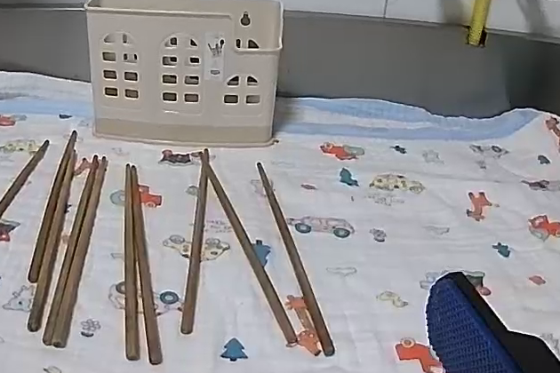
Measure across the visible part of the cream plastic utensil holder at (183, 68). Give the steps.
Actual size ≈ 18.9 cm
Edge pixels: (90, 67), (276, 73)
Size in the image = √((276 − 90)² + (73 − 67)²) = 186 px
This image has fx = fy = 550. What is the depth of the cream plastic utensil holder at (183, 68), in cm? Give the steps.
Distance = focal length × actual size / size in the image = 550 × 18.9 / 186 = 55.9 cm
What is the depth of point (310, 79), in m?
0.668
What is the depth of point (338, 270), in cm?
40.0
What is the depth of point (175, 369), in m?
0.315
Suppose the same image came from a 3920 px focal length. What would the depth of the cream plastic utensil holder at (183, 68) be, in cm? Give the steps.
Distance = focal length × actual size / size in the image = 3920 × 18.9 / 186 = 398.3 cm
